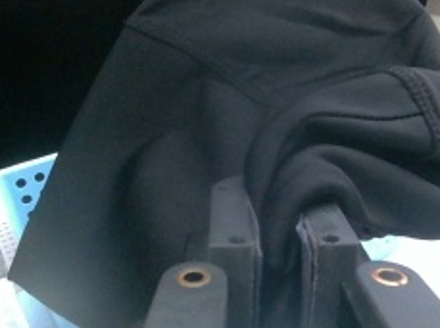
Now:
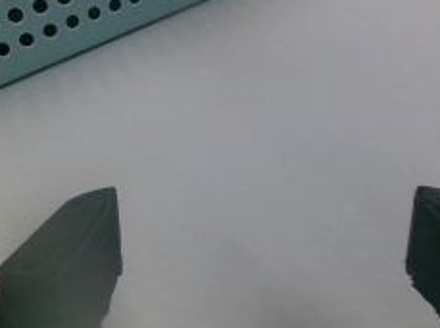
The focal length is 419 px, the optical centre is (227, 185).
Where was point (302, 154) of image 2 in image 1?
out of view
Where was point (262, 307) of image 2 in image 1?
out of view
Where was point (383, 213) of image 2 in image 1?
out of view
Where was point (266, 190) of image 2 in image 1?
out of view
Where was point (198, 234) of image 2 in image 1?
out of view
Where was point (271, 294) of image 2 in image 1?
out of view
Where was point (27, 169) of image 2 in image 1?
out of view
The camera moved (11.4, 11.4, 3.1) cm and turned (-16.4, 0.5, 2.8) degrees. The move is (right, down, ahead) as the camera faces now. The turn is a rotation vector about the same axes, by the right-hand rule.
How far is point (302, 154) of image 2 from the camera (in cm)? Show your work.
In image 1: out of view, so can't triangulate
Estimated depth ≈ 20.8 cm
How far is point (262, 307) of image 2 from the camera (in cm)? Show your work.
In image 1: out of view, so can't triangulate
Estimated depth ≈ 16.0 cm
